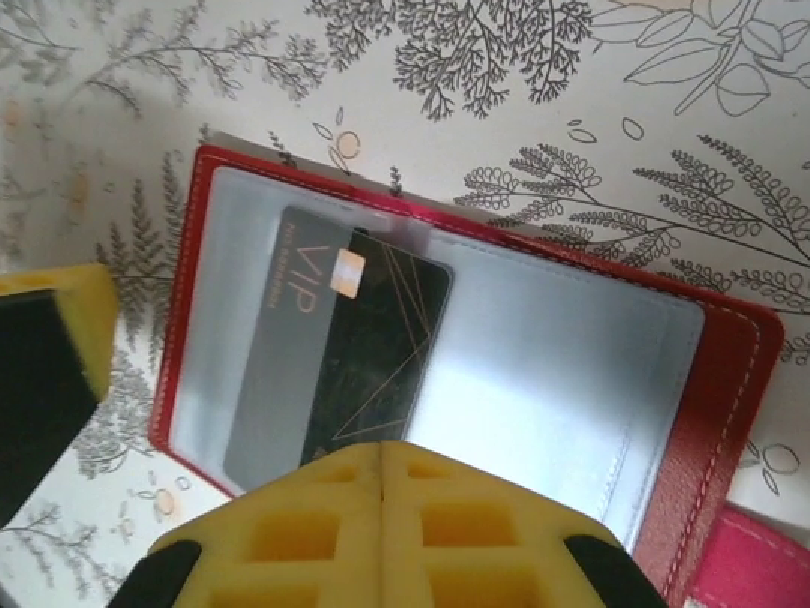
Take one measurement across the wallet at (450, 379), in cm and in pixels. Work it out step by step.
Real span ≈ 16.2 cm
Opposite edges: (171, 306), (738, 455)
Span in pixels = sqrt((738 - 171)^2 + (455 - 306)^2) = 586 px
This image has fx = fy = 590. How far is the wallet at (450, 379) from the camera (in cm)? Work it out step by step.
Depth = focal length * real span / span in pixels = 590 * 16.2 / 586 = 16.3 cm
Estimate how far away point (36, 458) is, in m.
0.144
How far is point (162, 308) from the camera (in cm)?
20.3
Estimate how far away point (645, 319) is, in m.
0.122
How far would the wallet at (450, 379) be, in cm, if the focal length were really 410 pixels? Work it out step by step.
Depth = focal length * real span / span in pixels = 410 * 16.2 / 586 = 11.3 cm
